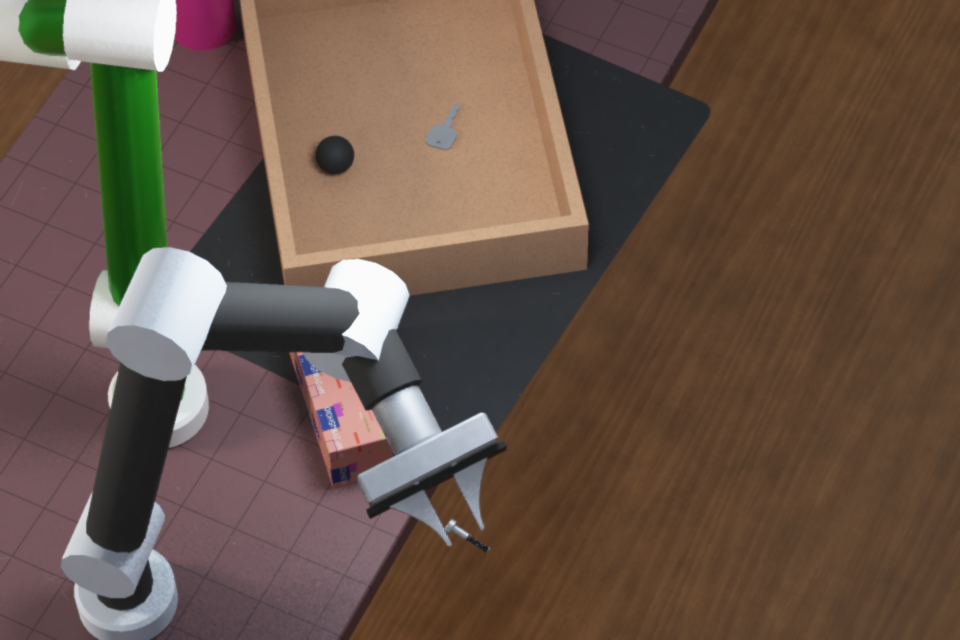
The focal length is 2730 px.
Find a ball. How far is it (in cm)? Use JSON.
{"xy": [334, 154], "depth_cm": 276.7}
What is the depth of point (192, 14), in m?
2.852
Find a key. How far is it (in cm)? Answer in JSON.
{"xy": [443, 132], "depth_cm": 282.3}
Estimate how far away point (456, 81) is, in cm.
286.6
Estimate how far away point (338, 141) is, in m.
2.772
